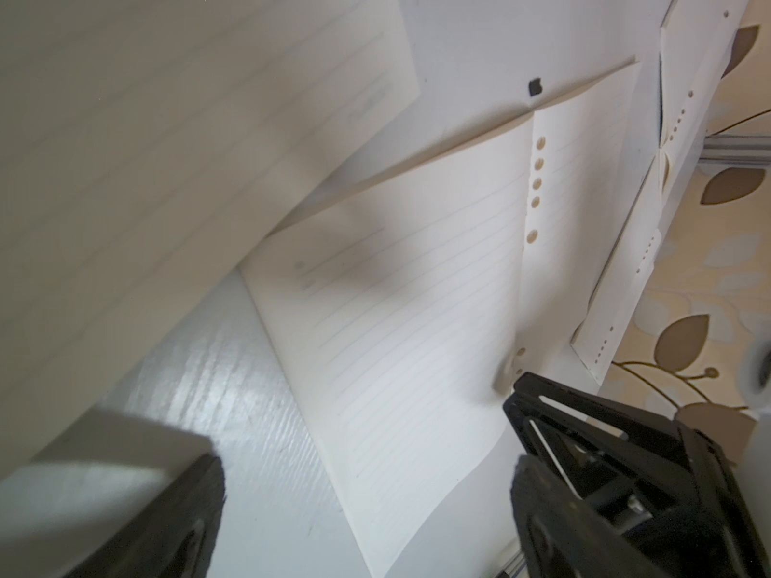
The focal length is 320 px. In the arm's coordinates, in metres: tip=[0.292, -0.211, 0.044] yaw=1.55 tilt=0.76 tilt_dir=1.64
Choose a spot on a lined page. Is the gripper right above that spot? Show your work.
Lined page: at (384, 286)
Where the gripper would land: (309, 412)
Gap right in the picture ≈ 0.035 m
Gap up in the picture ≈ 0.037 m
Picture right, in the arm's axes = (cos(yaw), sin(yaw)) = (cos(1.55), sin(1.55)) = (0.021, 1.000)
Picture up, in the arm's axes = (-sin(yaw), cos(yaw)) = (-1.000, 0.021)
Move = gap right × picture right + gap up × picture up = 0.035 × (0.021, 1.000) + 0.037 × (-1.000, 0.021) = (-0.036, 0.036) m
New position = tip + move = (0.292, -0.211) + (-0.036, 0.036) = (0.256, -0.175) m
Distance to move = √((-0.036)² + 0.036²) = 0.051 m
Lined up (within 0.02 m)? 0.051 ≥ 0.02, so no
